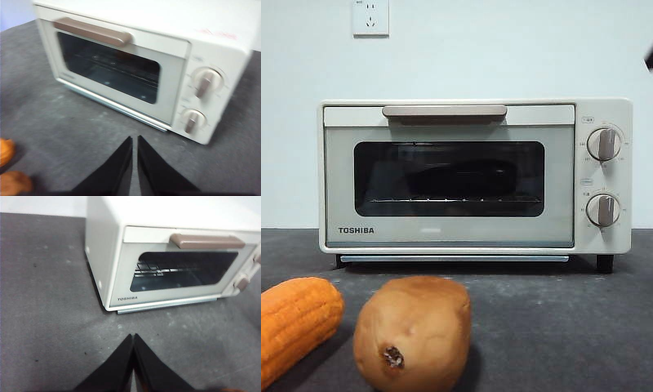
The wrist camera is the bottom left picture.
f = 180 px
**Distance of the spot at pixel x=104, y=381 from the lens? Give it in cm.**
7.2 centimetres from the camera.

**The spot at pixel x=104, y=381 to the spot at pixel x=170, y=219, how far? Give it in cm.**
Just about 25.2 centimetres.

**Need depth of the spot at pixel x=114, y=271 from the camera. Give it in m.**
It's 0.294 metres away.

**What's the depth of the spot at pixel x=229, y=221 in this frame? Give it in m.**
It's 0.329 metres away.

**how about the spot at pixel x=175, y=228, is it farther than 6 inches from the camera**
yes

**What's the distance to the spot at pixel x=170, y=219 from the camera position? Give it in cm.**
27.0 centimetres or so.

